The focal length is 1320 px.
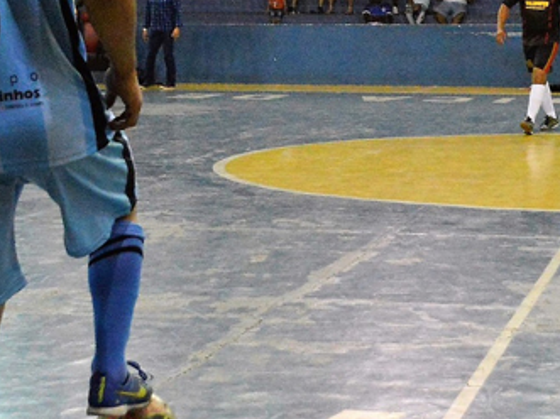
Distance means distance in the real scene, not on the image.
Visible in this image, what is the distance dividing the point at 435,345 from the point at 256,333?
2.69ft

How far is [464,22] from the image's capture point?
87.8 ft

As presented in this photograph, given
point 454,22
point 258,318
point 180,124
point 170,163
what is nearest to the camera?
point 258,318

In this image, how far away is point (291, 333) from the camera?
589 centimetres

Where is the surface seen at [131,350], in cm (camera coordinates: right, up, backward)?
(-61, -58, -559)

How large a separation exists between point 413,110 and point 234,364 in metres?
14.1

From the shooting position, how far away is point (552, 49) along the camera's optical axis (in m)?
15.1

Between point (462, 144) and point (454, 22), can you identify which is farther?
point (454, 22)

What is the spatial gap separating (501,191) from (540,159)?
242 centimetres

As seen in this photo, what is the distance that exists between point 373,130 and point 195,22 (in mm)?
13222

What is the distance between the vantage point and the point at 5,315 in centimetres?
632

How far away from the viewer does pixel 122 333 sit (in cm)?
402

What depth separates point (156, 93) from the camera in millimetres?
23436

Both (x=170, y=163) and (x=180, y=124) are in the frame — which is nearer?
(x=170, y=163)

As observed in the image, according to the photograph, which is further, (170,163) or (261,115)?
(261,115)

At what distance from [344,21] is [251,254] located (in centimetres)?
2090

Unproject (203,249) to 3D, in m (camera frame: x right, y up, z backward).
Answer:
(-0.45, -0.23, -8.04)

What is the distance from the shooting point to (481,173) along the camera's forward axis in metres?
11.6

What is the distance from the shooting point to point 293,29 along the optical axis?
86.2 ft

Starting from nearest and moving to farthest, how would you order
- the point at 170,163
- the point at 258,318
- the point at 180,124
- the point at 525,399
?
the point at 525,399 < the point at 258,318 < the point at 170,163 < the point at 180,124

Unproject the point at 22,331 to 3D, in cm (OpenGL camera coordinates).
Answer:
(-113, -54, -601)

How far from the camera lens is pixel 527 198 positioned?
32.6 feet

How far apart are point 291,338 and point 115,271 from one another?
6.40 ft
